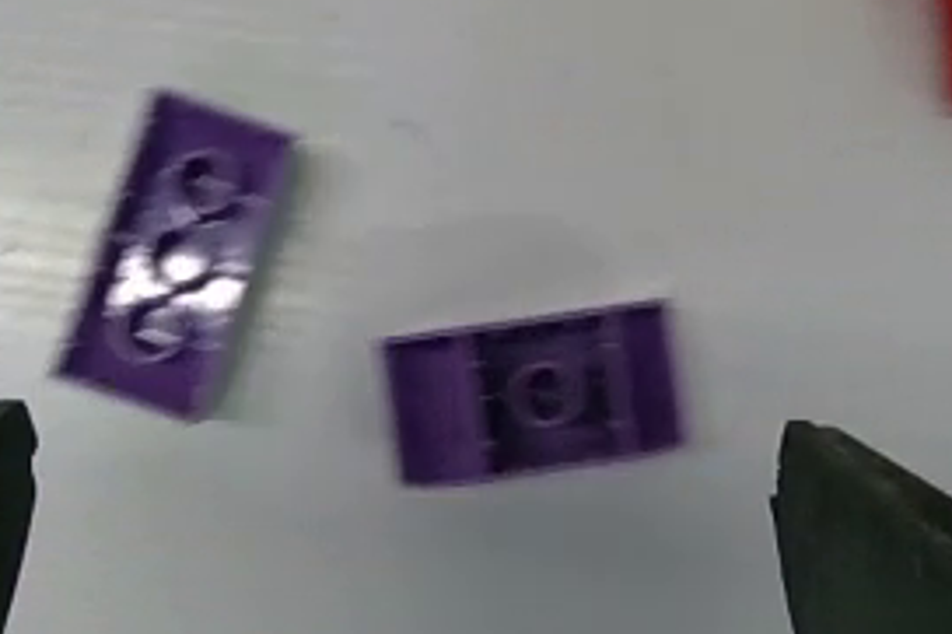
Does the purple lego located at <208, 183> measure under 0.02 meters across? No
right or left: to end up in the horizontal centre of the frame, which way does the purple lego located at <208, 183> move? Right
